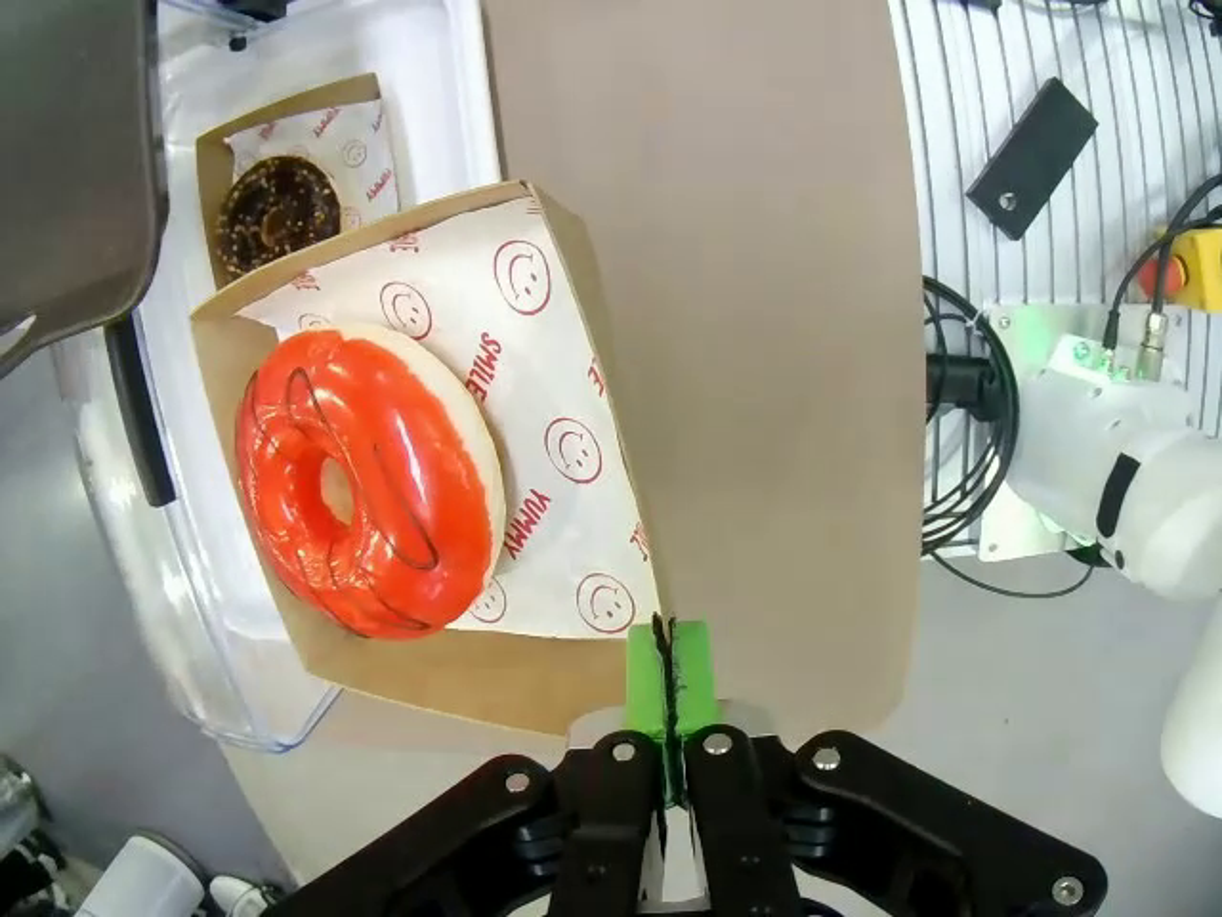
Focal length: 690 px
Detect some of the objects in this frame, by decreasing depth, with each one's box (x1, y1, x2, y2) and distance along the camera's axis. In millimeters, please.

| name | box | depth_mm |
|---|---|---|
| white printed paper | [225, 99, 399, 231] | 385 |
| chocolate donut | [216, 157, 342, 279] | 383 |
| clear plastic container | [53, 0, 500, 751] | 309 |
| white printed paper | [241, 197, 659, 638] | 156 |
| orange glazed donut | [237, 325, 506, 638] | 152 |

